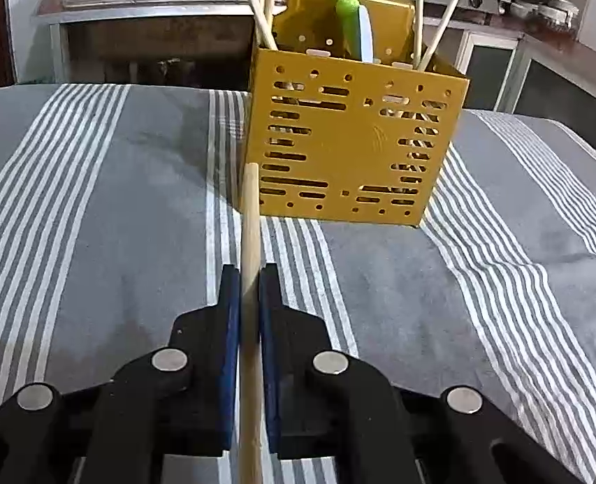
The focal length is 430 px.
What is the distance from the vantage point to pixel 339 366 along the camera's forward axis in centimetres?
8.0

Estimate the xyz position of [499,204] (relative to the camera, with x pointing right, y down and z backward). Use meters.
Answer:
(0.197, -0.030, -0.387)

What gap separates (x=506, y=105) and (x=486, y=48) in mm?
264

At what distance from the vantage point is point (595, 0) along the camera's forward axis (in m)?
1.349

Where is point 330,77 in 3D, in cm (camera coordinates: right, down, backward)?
(2.2, -10.3, -25.8)

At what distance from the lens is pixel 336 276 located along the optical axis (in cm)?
29.2

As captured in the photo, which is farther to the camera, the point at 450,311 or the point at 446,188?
the point at 446,188

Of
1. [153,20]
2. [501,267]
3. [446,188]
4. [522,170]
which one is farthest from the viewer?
[153,20]

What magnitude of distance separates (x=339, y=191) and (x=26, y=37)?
1.359 m

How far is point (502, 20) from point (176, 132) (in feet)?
4.891

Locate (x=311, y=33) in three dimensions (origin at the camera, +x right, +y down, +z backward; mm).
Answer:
(14, -160, -306)

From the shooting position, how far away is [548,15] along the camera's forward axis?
1.345 m

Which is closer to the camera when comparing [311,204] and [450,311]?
[450,311]

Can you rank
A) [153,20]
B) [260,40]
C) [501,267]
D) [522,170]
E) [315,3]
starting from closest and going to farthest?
1. [260,40]
2. [315,3]
3. [501,267]
4. [522,170]
5. [153,20]

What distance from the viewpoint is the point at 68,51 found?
0.780 metres

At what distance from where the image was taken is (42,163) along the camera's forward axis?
12.36 inches

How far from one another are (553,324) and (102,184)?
36.5 cm

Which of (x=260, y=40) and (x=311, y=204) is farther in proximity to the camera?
(x=311, y=204)

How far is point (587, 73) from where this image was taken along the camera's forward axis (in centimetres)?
108.5

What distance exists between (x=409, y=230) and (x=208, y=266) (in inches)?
6.40

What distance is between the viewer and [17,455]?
1.95 inches

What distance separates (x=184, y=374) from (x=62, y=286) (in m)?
0.204

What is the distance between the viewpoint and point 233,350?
8.5 cm
